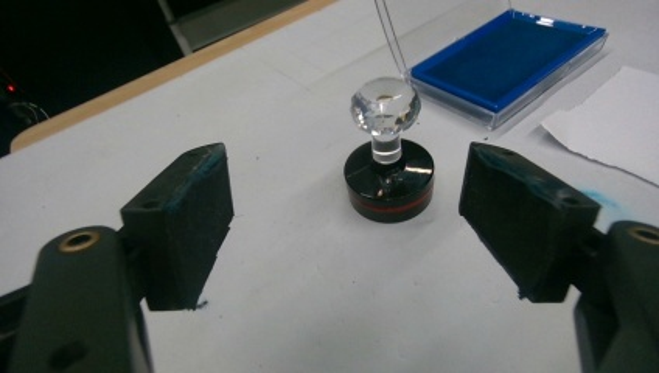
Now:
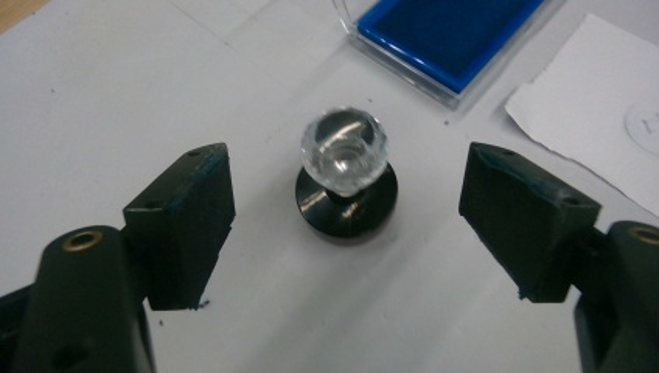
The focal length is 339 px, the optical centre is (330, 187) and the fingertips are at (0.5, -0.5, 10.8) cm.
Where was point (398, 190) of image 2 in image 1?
[433, 187]
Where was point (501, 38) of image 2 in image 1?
[535, 77]
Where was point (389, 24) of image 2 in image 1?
[438, 70]
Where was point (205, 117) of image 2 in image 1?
[280, 133]
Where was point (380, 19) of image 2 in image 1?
[430, 68]
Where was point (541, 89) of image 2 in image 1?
[579, 115]
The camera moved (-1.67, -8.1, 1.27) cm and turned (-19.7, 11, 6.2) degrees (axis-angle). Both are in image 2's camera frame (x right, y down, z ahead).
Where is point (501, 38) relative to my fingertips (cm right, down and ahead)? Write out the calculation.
Match in image 1: (535, 77)
Lens distortion: small
With the camera's turn undone = (535, 77) rotated by (19.7, -11, -6.2) degrees = (464, -77)
Disparity in y = -77 - 38 = -115 px
Pixels from centre = -77 - 187 = -264 px
Depth = (focal length * move down - pixels from centre * move ahead) / disparity = (339 * (-8.1) - (-264) * 1.27) / (-115) = (-2745.9 - (-335.28)) / (-115) = -2410.62 / (-115) = 21.0 cm
Right of the camera = (x - centre x) * depth / focal length = (501 - 330) * 21.0 / 339 = 10.6 cm
Down from the camera = (y - centre y) * depth / focal length = (38 - 187) * 21.0 / 339 = -9.2 cm
From the fingertips = (right, down, depth) - fingertips = (10.6, -9.2, 21.0) - (0.5, -0.5, 10.8) = (10.1, -8.7, 10.2) cm
Is that point where the fingertips would close? no
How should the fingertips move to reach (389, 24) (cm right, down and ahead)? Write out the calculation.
Match in image 1: (438, 70)
Lens distortion: small
With the camera's turn undone = (438, 70) rotated by (19.7, -11, -6.2) degrees = (362, -86)
Disparity in y = -86 - 24 = -110 px
Pixels from centre = -86 - 187 = -273 px
Depth = (focal length * move down - pixels from centre * move ahead) / disparity = (339 * (-8.1) - (-273) * 1.27) / (-110) = (-2745.9 - (-346.71)) / (-110) = -2399.19 / (-110) = 21.8 cm
Right of the camera = (x - centre x) * depth / focal length = (389 - 330) * 21.8 / 339 = 3.8 cm
Down from the camera = (y - centre y) * depth / focal length = (24 - 187) * 21.8 / 339 = -10.5 cm
From the fingertips = (right, down, depth) - fingertips = (3.8, -10.5, 21.8) - (0.5, -0.5, 10.8) = (3.3, -10.0, 11.0) cm
Is that point where the fingertips would close? no
